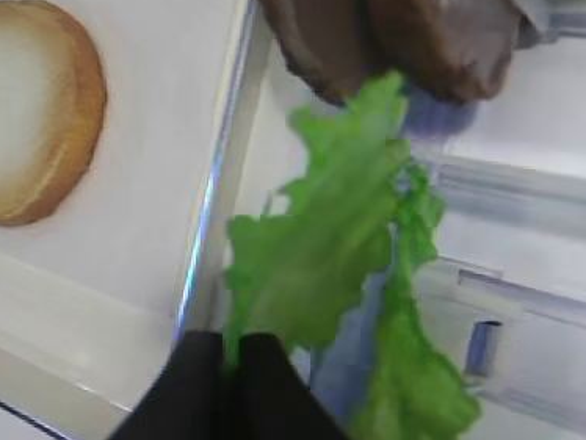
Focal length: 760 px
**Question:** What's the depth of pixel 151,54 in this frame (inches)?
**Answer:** 11.2 inches

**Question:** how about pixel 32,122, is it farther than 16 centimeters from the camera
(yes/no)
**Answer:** Yes

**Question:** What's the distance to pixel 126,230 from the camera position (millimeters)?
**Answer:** 287 millimeters

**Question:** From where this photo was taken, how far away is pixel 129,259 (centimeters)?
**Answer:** 28.6 centimeters

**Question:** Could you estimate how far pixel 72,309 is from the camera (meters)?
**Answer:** 0.300 meters

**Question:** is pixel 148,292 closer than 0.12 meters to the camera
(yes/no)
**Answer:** No

